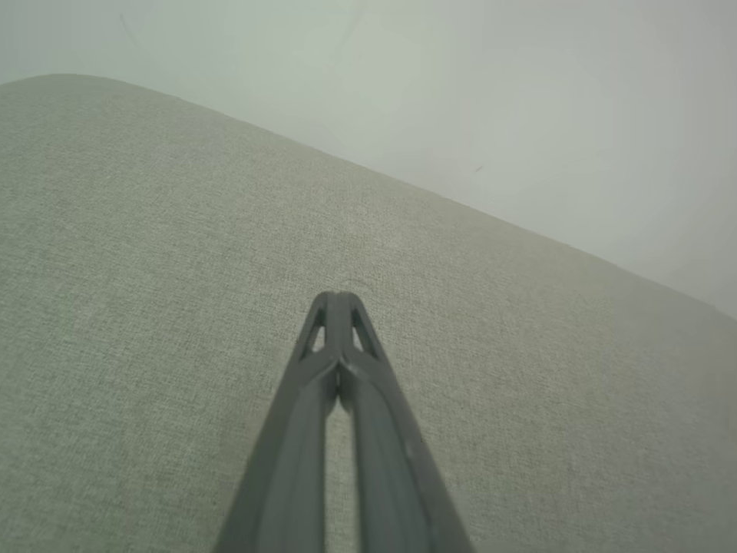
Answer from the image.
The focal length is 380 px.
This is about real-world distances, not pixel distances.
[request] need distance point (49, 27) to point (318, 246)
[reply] Roughly 607 mm.
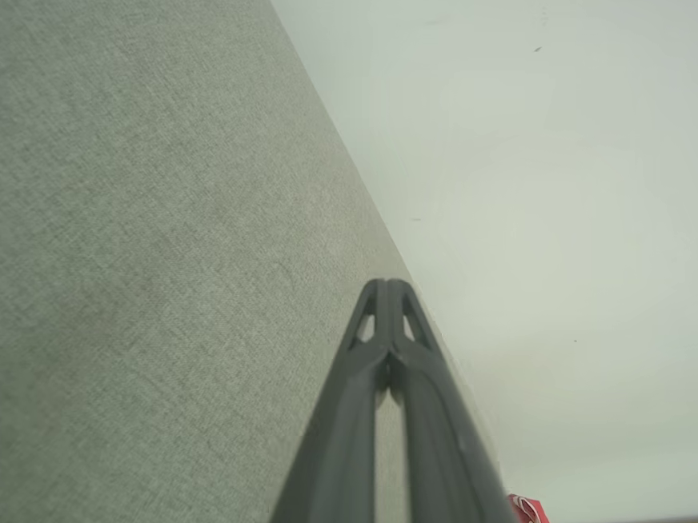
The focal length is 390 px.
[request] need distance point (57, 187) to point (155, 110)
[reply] Roughly 69 mm.
